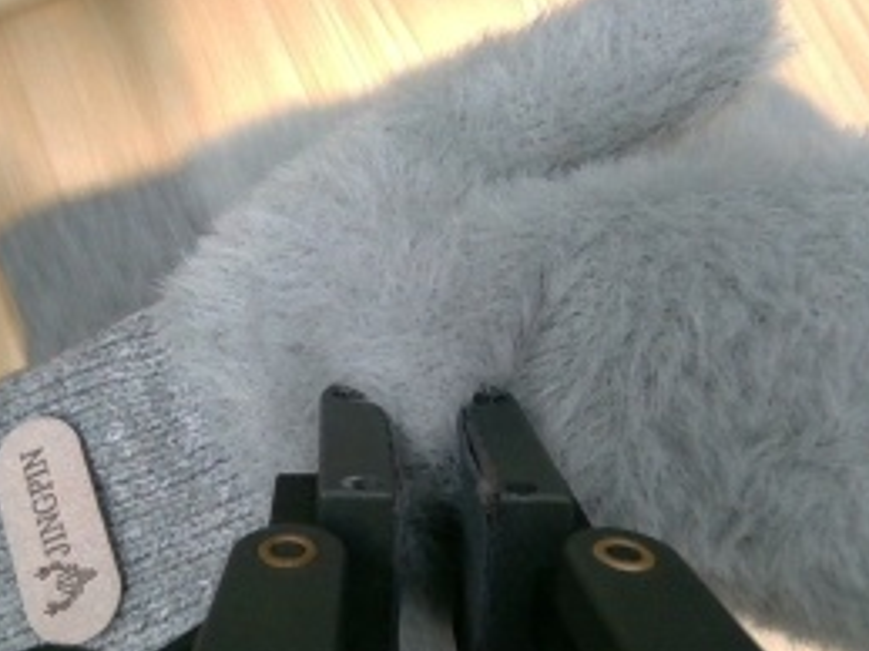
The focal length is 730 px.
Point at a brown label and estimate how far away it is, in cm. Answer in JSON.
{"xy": [58, 545], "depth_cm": 9.8}
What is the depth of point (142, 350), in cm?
10.7
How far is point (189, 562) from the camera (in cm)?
9.6
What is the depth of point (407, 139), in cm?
10.9
